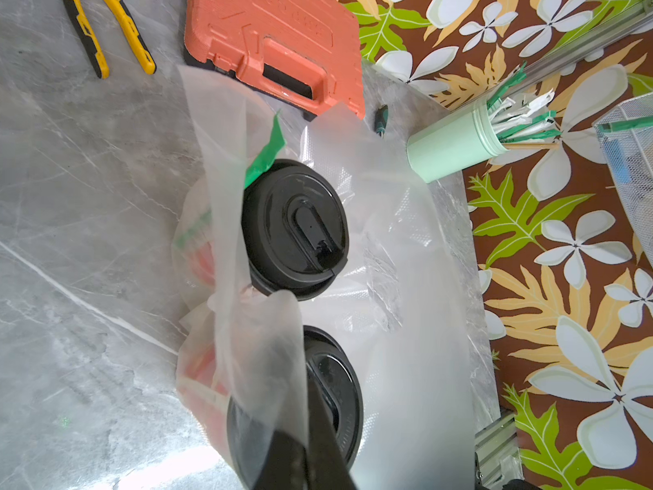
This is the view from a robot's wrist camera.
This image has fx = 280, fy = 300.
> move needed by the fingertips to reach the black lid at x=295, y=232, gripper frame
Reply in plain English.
You'd move 0.3 centimeters to the left, 1.8 centimeters up and 9.0 centimeters forward.
